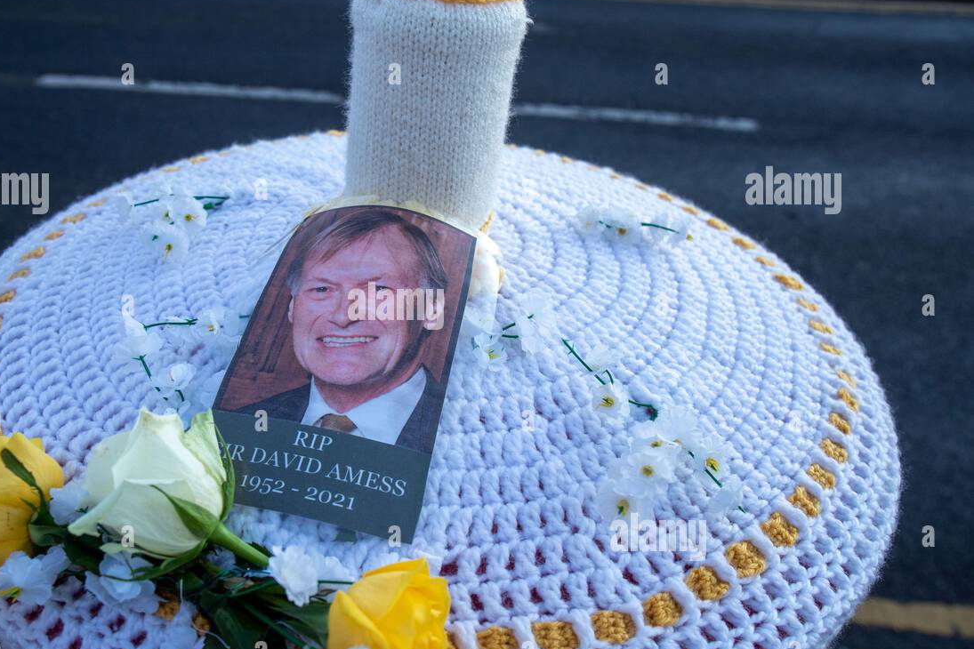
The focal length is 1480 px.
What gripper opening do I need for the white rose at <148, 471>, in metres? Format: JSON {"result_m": 0.074}
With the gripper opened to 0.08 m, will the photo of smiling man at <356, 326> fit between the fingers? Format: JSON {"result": false}
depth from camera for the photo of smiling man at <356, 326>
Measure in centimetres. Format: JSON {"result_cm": 72.9}
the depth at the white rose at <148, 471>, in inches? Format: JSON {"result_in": 25.2}
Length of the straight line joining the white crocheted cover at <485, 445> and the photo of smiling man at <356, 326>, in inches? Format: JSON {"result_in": 3.4}
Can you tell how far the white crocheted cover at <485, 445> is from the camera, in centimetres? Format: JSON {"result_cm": 70.9}
